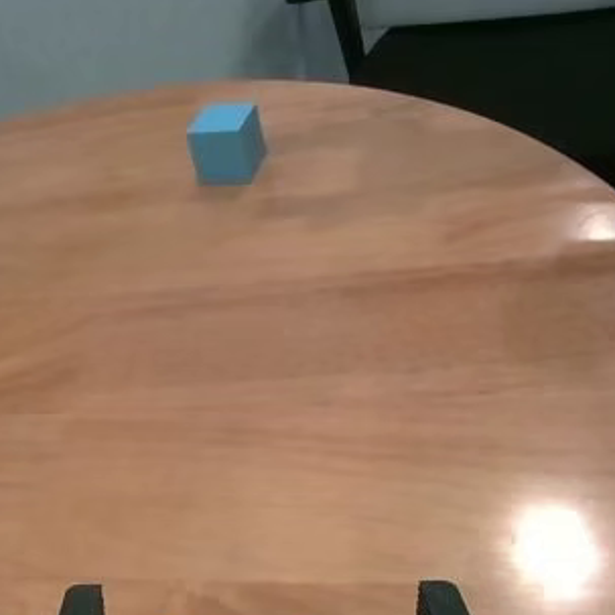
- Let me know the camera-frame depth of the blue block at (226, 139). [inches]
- Approximately 15.8 inches.
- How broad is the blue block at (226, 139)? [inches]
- Approximately 1.5 inches.
